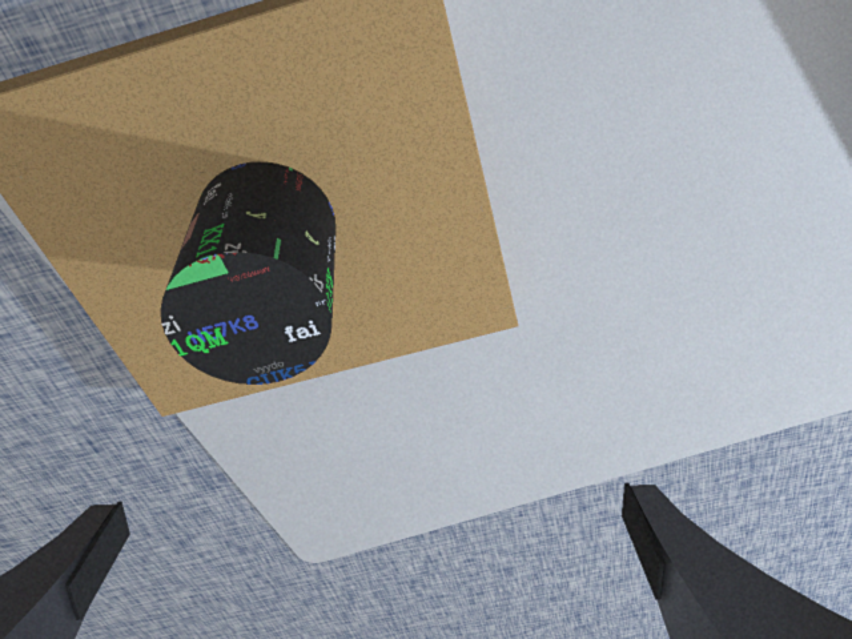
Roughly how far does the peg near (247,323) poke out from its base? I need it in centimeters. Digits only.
5.6
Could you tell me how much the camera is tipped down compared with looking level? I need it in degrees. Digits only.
52
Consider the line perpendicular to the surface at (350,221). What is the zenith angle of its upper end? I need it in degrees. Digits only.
0
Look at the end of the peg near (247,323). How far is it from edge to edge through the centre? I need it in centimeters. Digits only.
4.8
